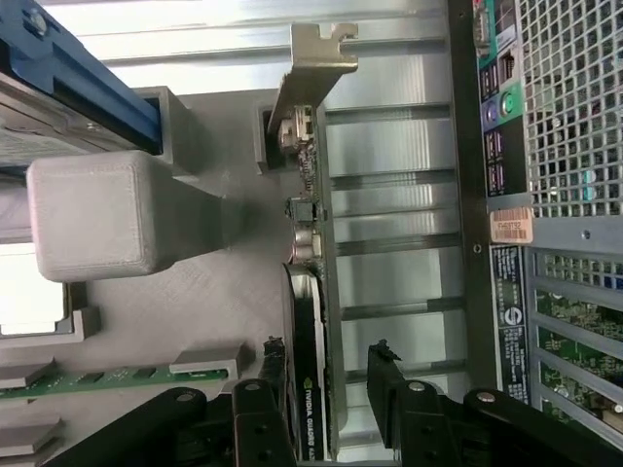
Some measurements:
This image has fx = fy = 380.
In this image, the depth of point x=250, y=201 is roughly 23 cm.
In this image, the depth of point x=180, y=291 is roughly 22 cm.
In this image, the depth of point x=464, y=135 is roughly 22 cm.
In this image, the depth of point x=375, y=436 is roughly 24 cm.
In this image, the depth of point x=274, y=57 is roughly 23 cm.
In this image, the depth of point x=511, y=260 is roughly 22 cm.
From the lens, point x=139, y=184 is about 8 cm away.
